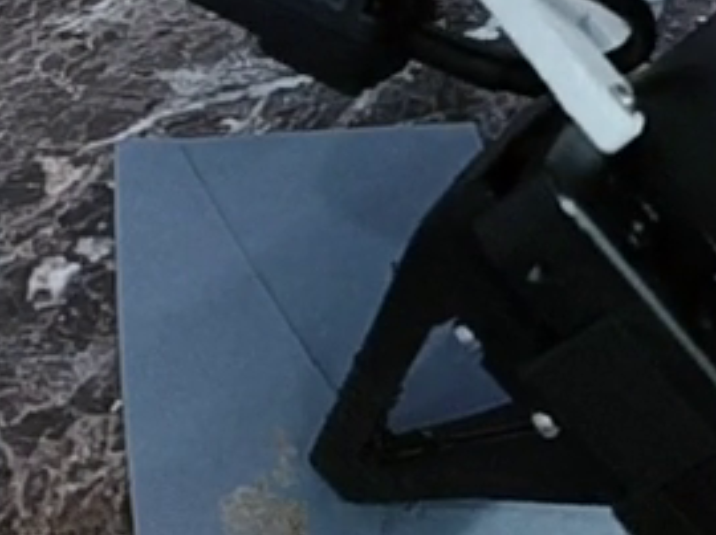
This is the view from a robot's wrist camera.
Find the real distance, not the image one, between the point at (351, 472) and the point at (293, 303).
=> Around 5.6 centimetres
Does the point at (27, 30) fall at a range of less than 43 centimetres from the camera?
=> Yes
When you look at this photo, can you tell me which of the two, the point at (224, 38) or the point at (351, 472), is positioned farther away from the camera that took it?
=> The point at (224, 38)
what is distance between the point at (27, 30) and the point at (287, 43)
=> Around 17.3 centimetres
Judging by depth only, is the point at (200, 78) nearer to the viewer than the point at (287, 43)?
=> No
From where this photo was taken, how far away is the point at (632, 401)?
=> Around 11.5 centimetres
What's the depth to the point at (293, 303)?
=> Around 23.5 centimetres
